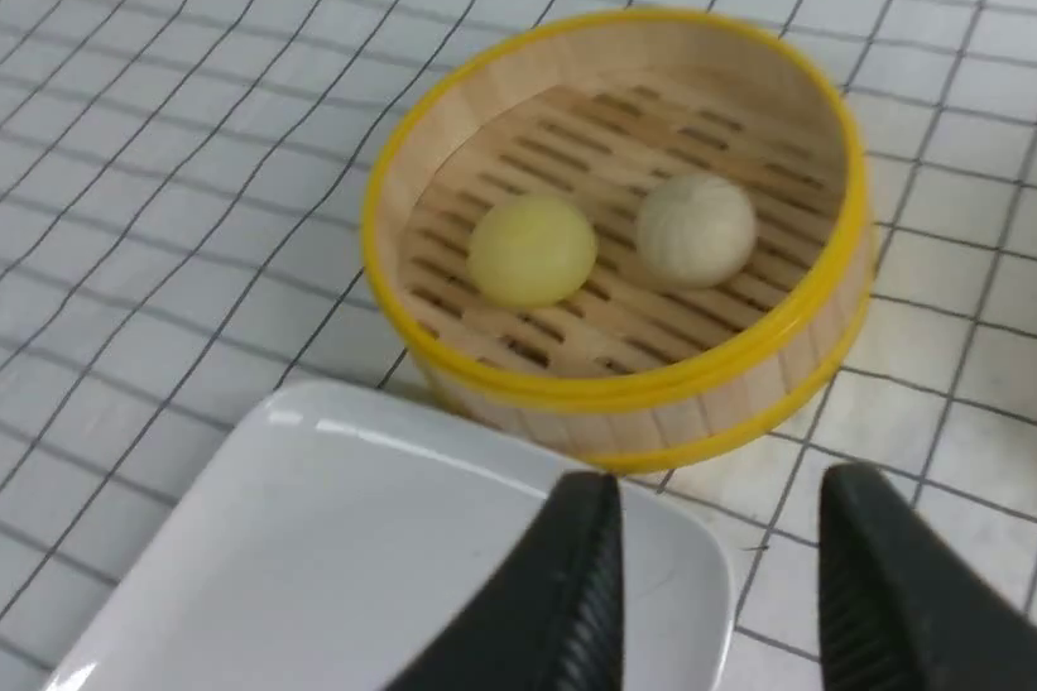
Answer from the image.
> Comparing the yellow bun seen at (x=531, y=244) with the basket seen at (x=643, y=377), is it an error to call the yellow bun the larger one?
yes
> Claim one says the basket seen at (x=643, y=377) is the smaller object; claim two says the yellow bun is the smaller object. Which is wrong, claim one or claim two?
claim one
